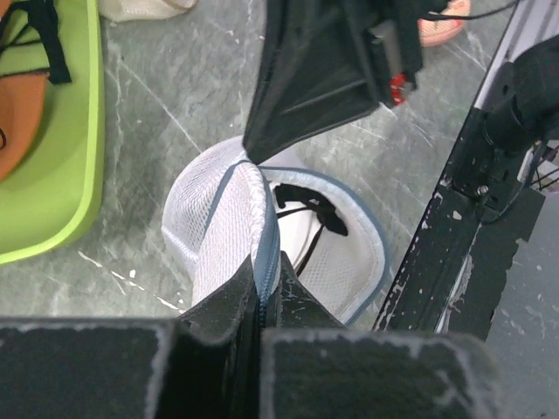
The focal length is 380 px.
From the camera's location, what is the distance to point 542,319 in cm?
41.2

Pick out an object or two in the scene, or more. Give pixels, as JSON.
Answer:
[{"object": "bag", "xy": [218, 219]}, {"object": "dark thin strap", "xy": [307, 199]}]

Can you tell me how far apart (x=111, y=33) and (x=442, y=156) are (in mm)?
439

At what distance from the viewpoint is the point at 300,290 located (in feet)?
0.323

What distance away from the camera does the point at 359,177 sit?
445 mm

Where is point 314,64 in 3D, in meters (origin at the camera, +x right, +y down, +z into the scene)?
(0.017, -0.072, 0.186)

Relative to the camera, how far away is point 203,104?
45.7 centimetres

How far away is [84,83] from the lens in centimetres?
44.7

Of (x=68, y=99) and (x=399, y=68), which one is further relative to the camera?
(x=68, y=99)

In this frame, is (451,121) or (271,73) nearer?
(271,73)

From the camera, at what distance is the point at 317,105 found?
0.681ft

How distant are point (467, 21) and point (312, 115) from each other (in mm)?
433

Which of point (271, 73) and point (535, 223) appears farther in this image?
point (535, 223)

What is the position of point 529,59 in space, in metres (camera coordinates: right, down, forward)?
(0.241, -0.144, 0.354)

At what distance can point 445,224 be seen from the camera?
435mm

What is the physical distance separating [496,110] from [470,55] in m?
0.112

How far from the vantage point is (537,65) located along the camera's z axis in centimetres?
34.6

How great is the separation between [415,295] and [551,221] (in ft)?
0.642
